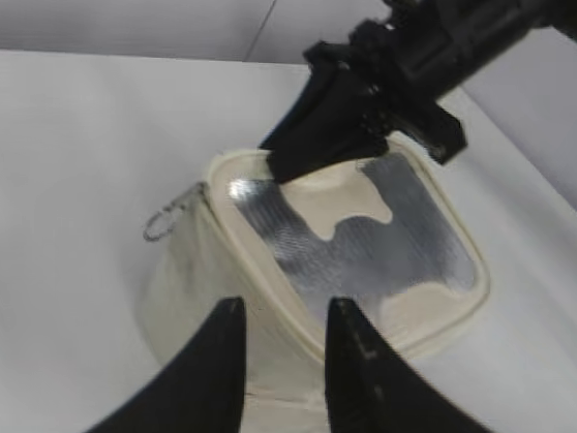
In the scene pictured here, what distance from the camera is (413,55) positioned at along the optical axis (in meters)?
0.277

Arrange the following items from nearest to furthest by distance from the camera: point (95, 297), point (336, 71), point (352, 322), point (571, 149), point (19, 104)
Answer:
1. point (352, 322)
2. point (336, 71)
3. point (95, 297)
4. point (19, 104)
5. point (571, 149)

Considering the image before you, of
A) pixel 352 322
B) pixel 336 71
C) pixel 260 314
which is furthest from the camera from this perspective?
pixel 336 71

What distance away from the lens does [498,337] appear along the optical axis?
0.534 meters

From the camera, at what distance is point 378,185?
352 millimetres

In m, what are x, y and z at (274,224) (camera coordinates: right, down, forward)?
(-0.008, 0.005, 0.284)

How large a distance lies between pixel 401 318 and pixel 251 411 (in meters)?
0.096

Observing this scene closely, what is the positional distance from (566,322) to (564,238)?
0.579ft

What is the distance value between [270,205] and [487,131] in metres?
0.668

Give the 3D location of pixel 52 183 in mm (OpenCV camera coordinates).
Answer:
(-185, -26, 395)

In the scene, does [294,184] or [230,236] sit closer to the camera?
[230,236]

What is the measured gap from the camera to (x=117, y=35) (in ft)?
1.874

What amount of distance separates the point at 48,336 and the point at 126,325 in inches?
1.95

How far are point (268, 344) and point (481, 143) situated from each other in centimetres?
67.7

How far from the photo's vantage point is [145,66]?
54.1cm

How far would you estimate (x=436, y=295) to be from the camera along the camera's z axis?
0.311 metres

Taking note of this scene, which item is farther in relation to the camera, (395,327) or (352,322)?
(395,327)

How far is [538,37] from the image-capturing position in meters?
0.837

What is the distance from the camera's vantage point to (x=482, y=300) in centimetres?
32.9

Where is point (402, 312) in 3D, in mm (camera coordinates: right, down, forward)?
(64, 53, 289)

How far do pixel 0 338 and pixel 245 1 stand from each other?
1.605 feet

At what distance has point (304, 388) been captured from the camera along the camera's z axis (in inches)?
10.01

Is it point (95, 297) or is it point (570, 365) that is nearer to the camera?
point (95, 297)
